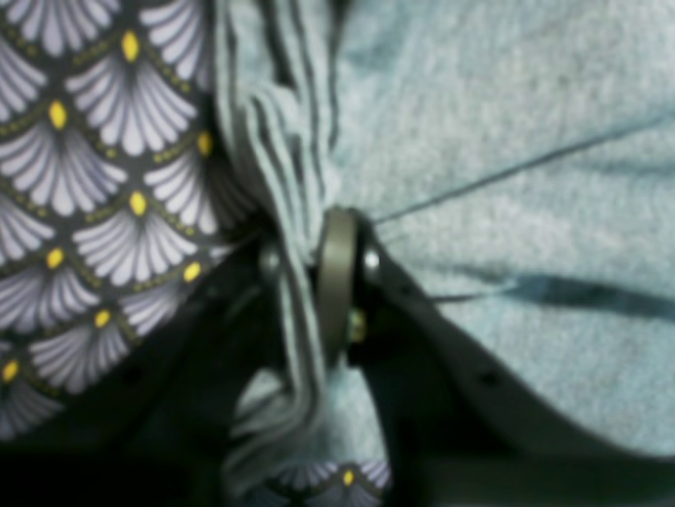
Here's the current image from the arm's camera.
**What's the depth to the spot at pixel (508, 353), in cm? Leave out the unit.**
13.7

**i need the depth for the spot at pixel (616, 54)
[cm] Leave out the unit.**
12.3

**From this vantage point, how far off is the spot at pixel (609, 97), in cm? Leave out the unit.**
12.5

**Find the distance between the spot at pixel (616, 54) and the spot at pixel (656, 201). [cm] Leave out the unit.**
5.3

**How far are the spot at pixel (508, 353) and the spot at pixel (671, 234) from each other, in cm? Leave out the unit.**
7.3

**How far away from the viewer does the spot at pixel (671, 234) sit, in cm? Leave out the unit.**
14.4

